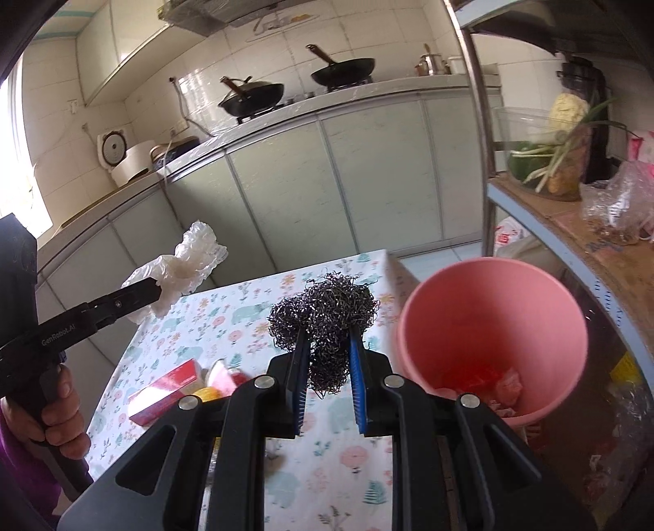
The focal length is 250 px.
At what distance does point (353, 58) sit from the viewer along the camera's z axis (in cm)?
104.3

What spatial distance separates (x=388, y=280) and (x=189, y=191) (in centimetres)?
103.3

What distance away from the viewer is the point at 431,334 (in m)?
0.309

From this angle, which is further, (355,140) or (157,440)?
(355,140)

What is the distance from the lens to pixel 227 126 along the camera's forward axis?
51.23 inches

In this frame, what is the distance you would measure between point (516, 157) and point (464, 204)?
26.73 inches

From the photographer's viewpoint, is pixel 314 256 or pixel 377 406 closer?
pixel 377 406

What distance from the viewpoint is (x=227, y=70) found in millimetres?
1076

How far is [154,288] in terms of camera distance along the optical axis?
0.517 ft

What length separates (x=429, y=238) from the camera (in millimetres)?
1073

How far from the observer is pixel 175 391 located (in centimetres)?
24.5

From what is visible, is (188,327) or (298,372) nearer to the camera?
(298,372)

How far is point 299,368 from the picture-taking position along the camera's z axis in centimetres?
9.0

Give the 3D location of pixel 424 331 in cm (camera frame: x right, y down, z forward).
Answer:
(12.1, 7.6, 29.2)

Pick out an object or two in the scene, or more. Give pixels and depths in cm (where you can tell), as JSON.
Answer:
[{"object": "metal shelf", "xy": [572, 228]}, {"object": "red box", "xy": [163, 392], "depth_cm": 24.4}, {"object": "pink bin", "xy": [491, 311], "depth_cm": 31.6}]

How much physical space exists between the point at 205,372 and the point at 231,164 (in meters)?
0.877

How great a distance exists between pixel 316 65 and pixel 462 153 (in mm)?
952

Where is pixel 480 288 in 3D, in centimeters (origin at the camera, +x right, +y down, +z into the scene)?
(21.5, 2.5, 30.7)
